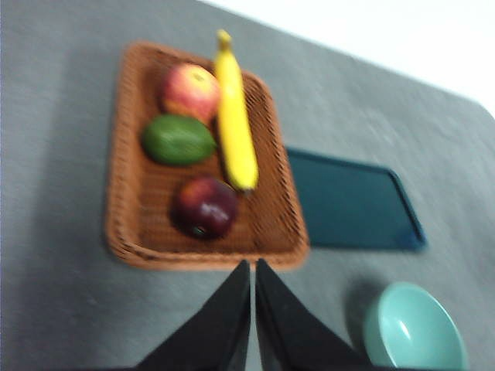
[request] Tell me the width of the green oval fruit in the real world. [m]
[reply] 0.054
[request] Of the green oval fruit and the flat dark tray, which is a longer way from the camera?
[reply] flat dark tray
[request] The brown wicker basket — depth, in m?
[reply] 0.360
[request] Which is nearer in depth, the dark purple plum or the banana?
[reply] dark purple plum
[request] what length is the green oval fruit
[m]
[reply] 0.078
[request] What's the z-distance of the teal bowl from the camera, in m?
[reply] 0.435
